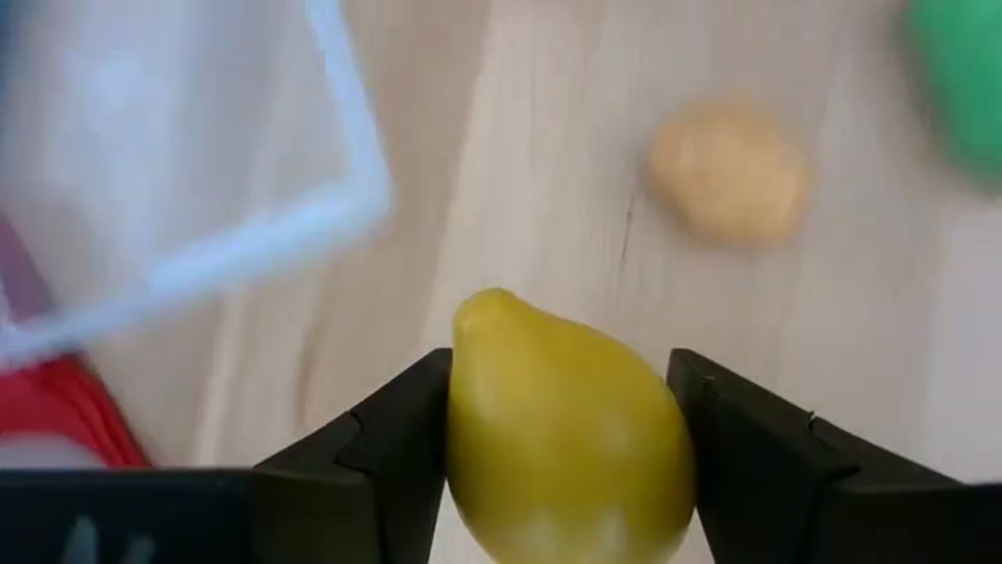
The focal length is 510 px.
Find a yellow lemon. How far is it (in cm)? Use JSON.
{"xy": [572, 464], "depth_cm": 7.1}
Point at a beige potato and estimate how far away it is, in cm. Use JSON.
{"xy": [728, 166], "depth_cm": 17.1}
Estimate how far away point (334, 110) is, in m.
0.227
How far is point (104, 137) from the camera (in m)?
0.240
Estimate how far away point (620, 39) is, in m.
0.214
